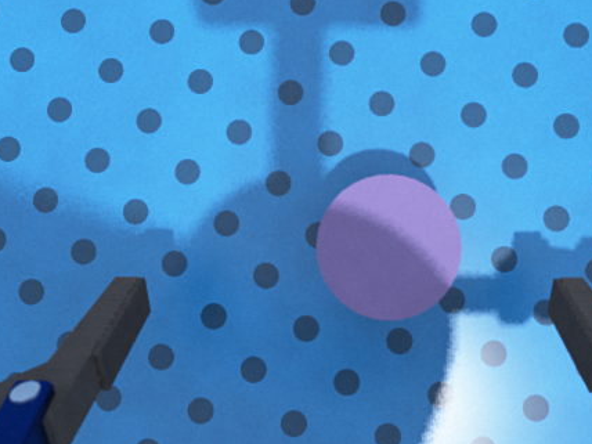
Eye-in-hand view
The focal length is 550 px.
the cylinder at pixel (389, 246) in-plane gripper correction (centimeters): right by 1 and up by 1
point (208, 343) gripper-relative location (centimeters): left by 4, down by 3 and forward by 2
depth reading for the cylinder at pixel (389, 246) (centimeters): 13
